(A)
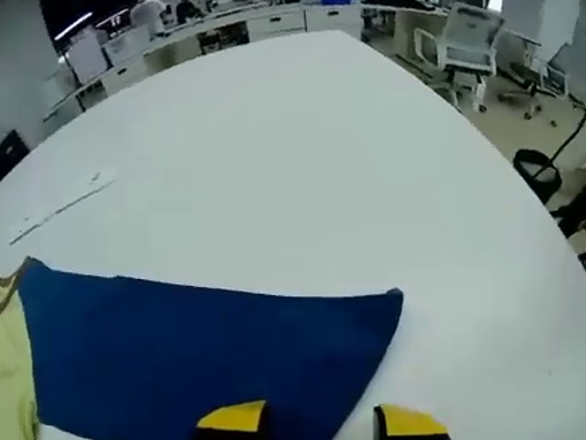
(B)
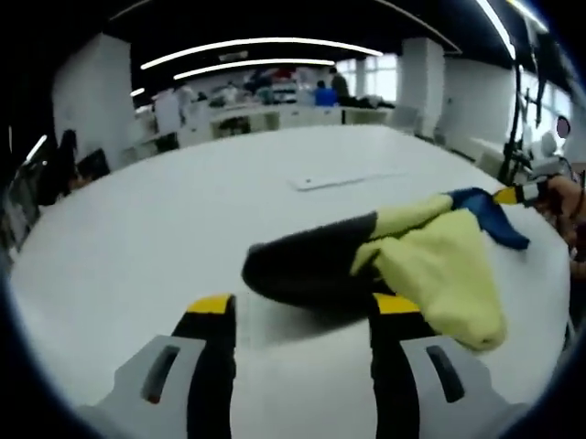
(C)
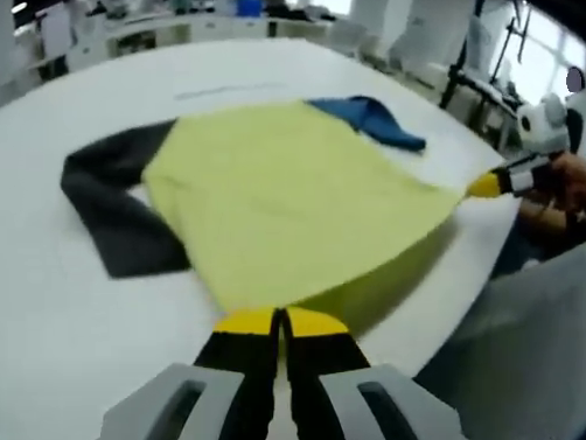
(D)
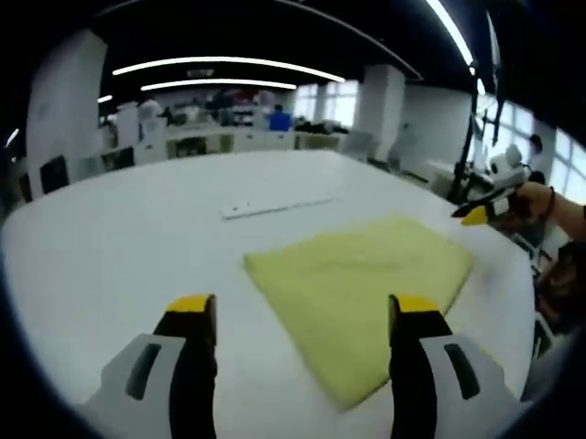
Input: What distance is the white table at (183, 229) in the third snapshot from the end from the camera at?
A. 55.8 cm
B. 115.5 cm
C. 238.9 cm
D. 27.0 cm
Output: D
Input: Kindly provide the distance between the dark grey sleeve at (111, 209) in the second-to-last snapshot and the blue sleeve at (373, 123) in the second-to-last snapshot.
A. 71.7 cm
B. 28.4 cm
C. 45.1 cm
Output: C
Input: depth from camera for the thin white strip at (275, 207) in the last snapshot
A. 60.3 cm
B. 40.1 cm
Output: B
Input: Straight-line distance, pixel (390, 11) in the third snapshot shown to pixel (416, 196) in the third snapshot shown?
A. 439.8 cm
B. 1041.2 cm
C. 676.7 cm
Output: A
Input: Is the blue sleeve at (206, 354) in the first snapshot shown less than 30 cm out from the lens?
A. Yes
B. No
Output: A
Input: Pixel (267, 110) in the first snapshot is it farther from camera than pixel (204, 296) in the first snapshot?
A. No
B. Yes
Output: B
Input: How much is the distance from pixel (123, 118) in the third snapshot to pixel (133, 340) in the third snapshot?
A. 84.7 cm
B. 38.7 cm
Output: B
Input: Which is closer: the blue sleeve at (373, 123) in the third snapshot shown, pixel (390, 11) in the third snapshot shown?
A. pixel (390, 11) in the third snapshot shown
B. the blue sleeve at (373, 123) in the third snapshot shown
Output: B
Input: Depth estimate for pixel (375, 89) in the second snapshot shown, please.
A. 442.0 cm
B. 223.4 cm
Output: A
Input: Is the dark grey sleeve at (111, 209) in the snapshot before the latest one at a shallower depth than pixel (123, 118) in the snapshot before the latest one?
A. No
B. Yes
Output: B
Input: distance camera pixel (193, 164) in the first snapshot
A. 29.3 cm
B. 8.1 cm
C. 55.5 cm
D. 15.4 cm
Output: A
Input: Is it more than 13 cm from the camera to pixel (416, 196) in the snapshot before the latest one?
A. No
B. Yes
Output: B
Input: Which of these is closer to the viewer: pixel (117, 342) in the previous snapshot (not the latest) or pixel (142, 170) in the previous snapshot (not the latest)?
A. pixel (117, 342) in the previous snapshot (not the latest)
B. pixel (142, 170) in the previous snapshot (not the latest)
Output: A
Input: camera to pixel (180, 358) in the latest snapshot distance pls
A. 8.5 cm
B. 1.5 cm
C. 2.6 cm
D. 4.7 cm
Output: D
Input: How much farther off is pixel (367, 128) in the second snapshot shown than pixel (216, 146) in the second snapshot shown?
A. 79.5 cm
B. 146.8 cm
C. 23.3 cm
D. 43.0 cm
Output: C
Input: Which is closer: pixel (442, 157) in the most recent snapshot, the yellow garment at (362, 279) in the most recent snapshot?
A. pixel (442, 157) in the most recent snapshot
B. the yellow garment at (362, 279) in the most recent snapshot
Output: B
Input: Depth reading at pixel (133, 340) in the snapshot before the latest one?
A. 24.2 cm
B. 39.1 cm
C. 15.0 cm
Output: C
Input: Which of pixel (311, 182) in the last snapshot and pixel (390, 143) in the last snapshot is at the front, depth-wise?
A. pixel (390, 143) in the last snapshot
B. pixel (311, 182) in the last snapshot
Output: B
